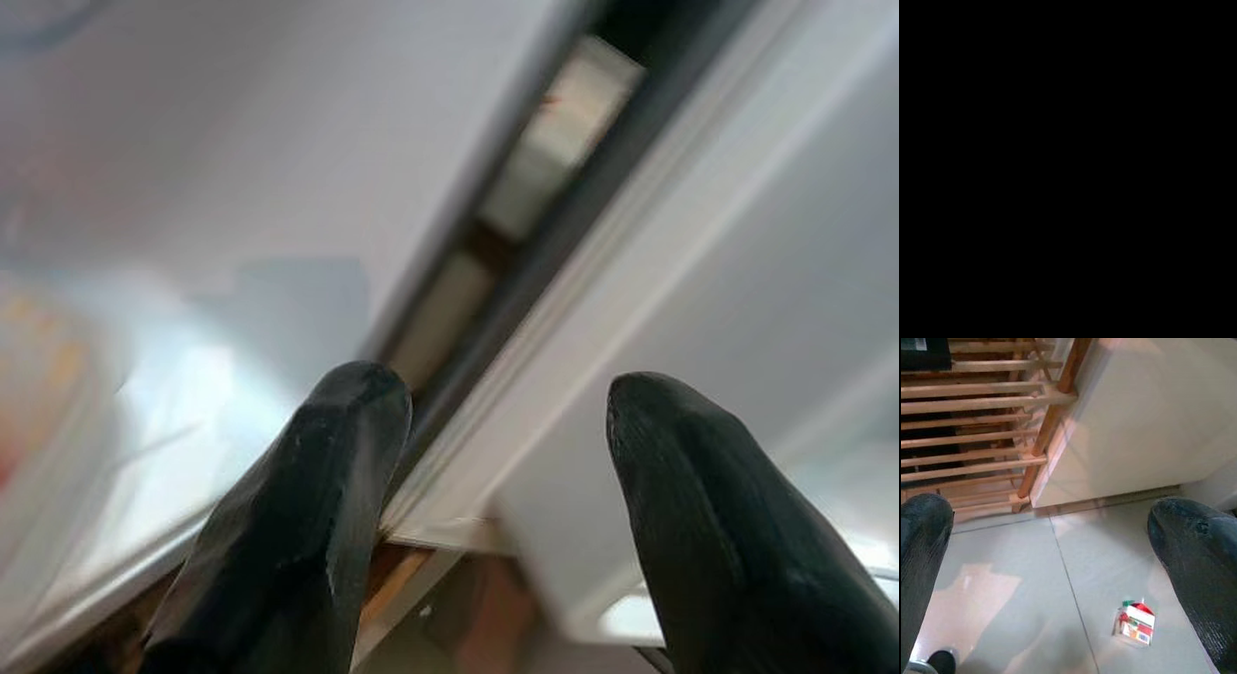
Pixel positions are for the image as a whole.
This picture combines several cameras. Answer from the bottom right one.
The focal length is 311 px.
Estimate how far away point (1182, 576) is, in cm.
8.4
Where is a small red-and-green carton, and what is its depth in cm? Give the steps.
Pixel: (1133, 621)
Opposite edges: (1117, 614), (1154, 625)
Size in the image = sqrt((1154 - 1117)^2 + (625 - 614)^2) = 39 px
Actual size: about 9.4 cm
Distance from the camera = focal length * actual size / size in the image = 311 * 9.4 / 39 = 75.0 cm
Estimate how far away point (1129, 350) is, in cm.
37.1
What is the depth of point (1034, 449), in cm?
63.8
